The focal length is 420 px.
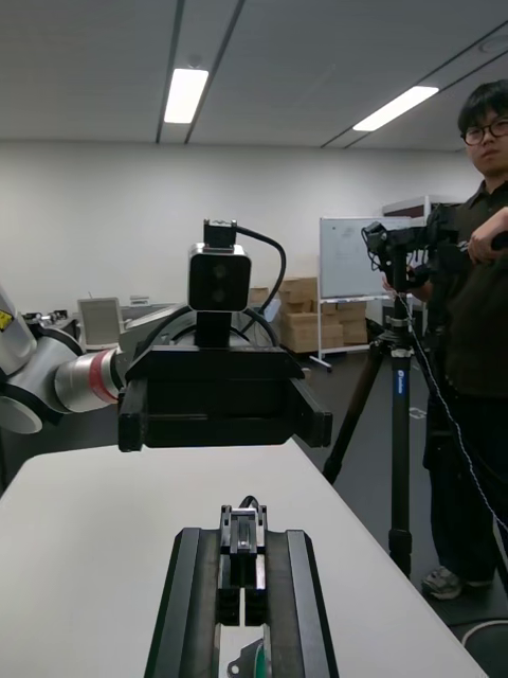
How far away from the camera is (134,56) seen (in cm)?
327.4

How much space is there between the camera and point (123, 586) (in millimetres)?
642

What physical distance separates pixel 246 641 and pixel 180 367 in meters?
0.470

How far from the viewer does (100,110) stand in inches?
161.69

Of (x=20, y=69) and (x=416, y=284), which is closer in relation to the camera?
(x=416, y=284)

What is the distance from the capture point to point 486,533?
56.01 inches

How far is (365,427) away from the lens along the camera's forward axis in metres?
3.182

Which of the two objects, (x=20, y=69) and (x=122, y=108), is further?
(x=122, y=108)

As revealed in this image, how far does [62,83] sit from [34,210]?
153.6 cm

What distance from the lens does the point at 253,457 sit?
1.081 meters

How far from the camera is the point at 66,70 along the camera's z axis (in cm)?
339.9

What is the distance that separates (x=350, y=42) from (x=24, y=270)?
395.0cm

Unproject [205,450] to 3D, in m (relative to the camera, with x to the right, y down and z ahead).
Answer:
(-0.115, 0.302, 1.136)

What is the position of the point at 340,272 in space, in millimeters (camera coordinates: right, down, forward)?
(1072, -783, 4842)

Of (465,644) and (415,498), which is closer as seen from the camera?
(465,644)

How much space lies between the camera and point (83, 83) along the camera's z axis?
3.605m

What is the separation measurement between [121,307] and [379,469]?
3.376 meters

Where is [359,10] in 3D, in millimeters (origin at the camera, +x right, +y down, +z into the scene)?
(779, -2311, 2879)

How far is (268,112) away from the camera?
4.353m

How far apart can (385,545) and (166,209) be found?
4.284m

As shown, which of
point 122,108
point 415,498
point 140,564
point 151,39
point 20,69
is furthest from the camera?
point 122,108

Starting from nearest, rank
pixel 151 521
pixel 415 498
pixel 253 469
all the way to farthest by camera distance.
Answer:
pixel 151 521 → pixel 253 469 → pixel 415 498

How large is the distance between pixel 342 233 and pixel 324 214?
729mm
